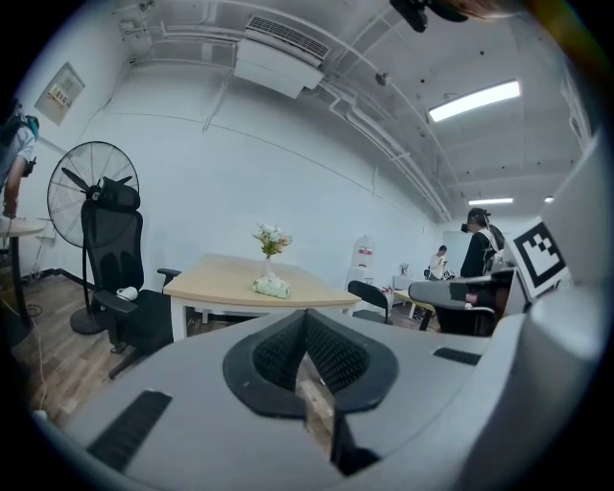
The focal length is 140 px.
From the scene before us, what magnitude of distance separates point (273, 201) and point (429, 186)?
323.2 centimetres

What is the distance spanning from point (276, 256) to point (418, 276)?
4.096 m

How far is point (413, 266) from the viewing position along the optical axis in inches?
126.22

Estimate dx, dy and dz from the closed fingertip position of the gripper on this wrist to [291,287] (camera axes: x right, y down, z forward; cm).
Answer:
(-9.5, 21.5, 71.3)

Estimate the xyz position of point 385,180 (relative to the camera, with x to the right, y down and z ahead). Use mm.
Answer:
(1558, -1201, 2516)

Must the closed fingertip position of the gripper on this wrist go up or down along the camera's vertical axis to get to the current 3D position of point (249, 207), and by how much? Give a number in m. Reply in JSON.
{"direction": "up", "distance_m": 0.410}

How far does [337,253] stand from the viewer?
1979 mm

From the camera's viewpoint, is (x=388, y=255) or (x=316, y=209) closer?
(x=316, y=209)

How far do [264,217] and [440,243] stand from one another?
21.478 ft

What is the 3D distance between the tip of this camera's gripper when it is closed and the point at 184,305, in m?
0.602

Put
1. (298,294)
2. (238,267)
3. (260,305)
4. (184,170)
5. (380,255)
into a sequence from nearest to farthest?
(260,305) → (298,294) → (238,267) → (184,170) → (380,255)

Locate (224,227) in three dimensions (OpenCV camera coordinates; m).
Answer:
(-0.815, -0.138, 1.323)

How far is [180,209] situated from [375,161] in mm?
3074

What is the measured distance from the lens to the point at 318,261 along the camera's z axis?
6.057ft

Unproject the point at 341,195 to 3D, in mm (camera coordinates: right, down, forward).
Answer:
(503, -669, 1989)

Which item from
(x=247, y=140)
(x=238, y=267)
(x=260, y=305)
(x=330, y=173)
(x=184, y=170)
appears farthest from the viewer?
(x=330, y=173)

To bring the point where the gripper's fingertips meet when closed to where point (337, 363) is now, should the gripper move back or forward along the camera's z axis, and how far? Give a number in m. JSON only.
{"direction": "back", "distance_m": 0.042}

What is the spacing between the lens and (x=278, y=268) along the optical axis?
1.347m

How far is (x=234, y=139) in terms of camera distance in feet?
4.292

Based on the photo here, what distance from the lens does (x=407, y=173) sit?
7.560 feet

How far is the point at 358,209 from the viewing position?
7.081 ft

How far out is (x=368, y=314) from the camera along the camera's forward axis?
1368 mm

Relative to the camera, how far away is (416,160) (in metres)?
2.791

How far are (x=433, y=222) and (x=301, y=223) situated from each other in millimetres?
4926

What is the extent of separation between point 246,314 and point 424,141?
4.646 m

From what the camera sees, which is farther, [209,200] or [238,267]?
[209,200]

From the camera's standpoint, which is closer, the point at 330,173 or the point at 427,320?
the point at 427,320
